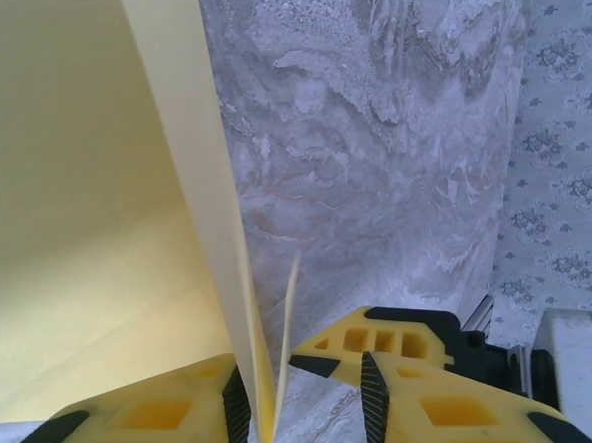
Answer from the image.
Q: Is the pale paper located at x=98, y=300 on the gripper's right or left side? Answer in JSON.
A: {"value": "left"}
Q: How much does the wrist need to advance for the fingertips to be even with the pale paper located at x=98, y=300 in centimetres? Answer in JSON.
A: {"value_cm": 2.7}
